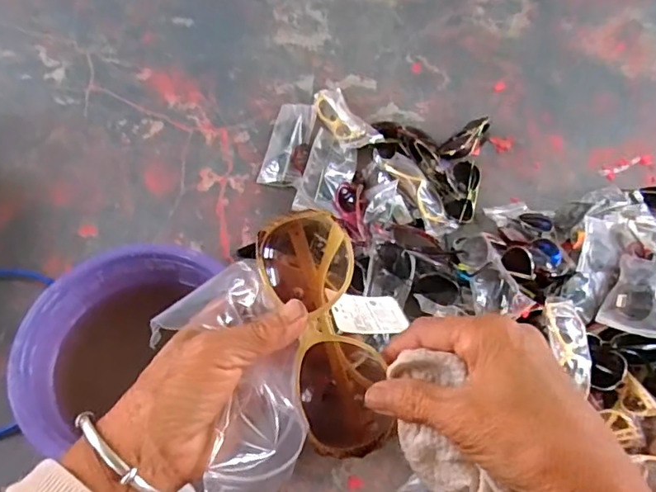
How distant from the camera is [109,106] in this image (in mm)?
1034

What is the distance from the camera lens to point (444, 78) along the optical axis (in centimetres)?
109.9

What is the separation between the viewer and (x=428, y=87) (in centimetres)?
108.5

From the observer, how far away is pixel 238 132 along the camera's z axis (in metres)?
1.00

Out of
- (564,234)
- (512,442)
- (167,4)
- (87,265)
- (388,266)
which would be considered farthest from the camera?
(167,4)

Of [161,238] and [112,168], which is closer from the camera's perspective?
[161,238]

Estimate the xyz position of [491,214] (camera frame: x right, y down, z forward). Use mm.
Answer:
(286, -56, 915)

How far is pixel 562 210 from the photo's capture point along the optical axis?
0.91 metres

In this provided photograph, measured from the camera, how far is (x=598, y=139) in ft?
3.41

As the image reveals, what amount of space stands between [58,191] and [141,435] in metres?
0.80

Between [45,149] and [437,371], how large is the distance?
0.94m

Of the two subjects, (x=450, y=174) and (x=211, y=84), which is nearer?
(x=450, y=174)

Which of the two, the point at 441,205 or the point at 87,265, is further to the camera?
the point at 441,205

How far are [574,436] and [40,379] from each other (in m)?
0.66

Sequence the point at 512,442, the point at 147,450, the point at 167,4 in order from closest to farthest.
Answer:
the point at 512,442, the point at 147,450, the point at 167,4

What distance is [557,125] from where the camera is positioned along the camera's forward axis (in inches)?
41.14

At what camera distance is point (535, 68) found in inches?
43.67

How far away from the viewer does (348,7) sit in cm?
122.4

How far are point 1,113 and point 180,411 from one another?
100.1 centimetres

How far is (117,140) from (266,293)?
2.648 feet

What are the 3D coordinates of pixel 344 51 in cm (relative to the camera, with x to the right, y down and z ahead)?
(3.6, -41.7, 113.0)

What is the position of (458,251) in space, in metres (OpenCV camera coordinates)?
(0.207, 0.008, 0.832)

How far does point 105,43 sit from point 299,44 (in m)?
0.41
